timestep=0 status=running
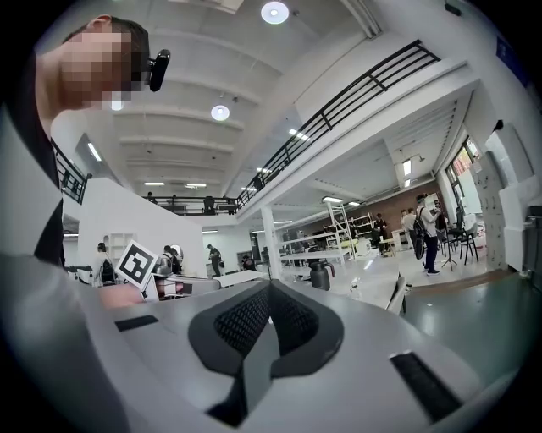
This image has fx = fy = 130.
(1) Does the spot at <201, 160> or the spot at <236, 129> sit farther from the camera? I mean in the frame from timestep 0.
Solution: The spot at <201, 160> lies farther out.
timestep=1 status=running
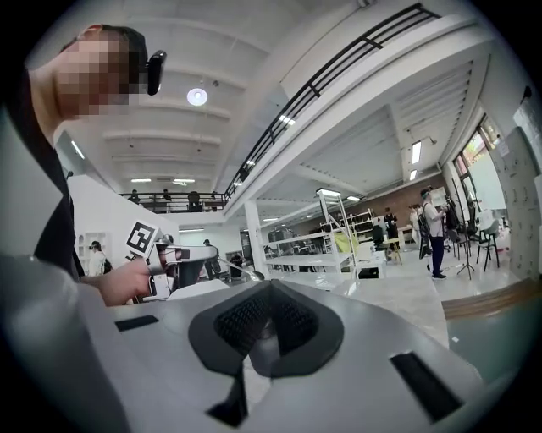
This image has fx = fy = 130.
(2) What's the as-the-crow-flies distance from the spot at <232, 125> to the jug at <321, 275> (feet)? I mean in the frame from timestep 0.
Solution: Straight line: 19.7 feet.
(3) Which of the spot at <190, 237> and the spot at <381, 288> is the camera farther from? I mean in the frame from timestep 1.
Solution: The more distant is the spot at <190, 237>.
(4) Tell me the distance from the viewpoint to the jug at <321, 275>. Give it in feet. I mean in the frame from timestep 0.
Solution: Roughly 2.7 feet.
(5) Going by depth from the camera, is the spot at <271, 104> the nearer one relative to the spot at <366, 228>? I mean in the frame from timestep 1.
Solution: Yes
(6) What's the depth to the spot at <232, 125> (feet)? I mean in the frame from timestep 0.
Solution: The spot at <232, 125> sits about 15.0 feet away.
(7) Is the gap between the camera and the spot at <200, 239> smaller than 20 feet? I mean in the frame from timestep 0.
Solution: Yes
